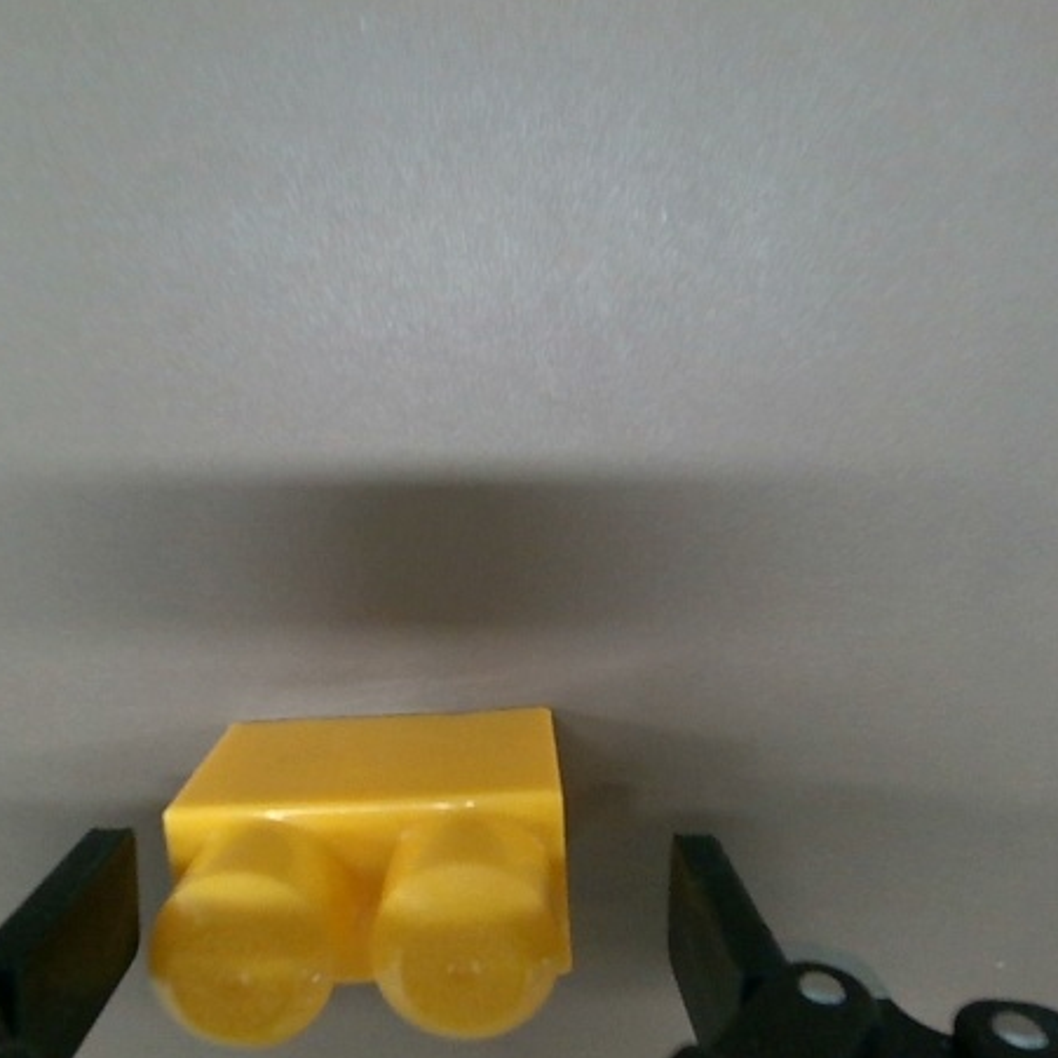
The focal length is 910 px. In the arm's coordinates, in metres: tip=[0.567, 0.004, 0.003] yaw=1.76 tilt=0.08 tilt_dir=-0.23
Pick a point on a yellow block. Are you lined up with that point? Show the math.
Yellow block: at (364, 876)
Going straight down, the gripper lands at: (407, 853)
Gap right in the picture ≈ -0.005 m
Gap up in the picture ≈ 0.008 m, after correcting for the viewing angle (in raw pixels, the point is below the landing spot)
Picture right, in the arm's axes = (cos(yaw), sin(yaw)) = (cos(1.76), sin(1.76)) = (-0.188, 0.982)
Picture up, in the arm's axes = (-sin(yaw), cos(yaw)) = (-0.982, -0.188)
Move = gap right × picture right + gap up × picture up = -0.005 × (-0.188, 0.982) + 0.008 × (-0.982, -0.188) = (-0.007, -0.006) m
Target = tip + move = (0.567, 0.004) + (-0.007, -0.006) = (0.560, -0.002) m
Length of the move = √((-0.007)² + (-0.006)²) = 0.009 m
Lined up (within 0.02 m)? 0.009 < 0.02, so yes
